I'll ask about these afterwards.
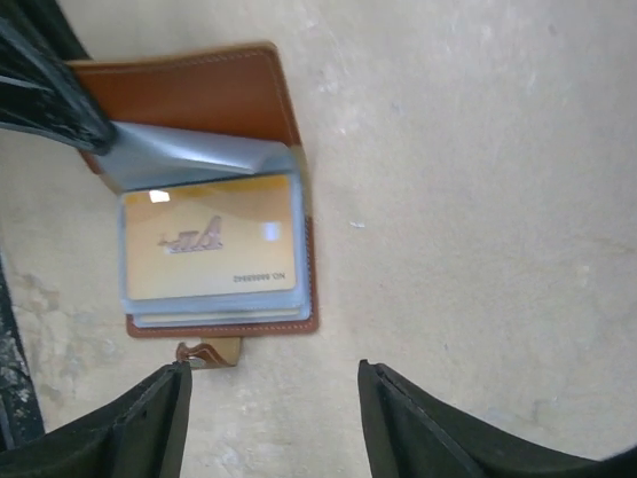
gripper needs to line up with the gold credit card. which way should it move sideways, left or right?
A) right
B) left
B
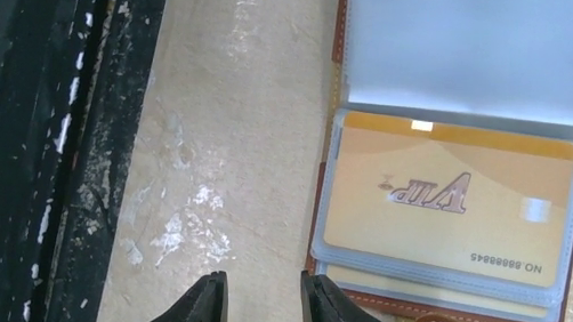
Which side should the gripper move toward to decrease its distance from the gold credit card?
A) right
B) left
A
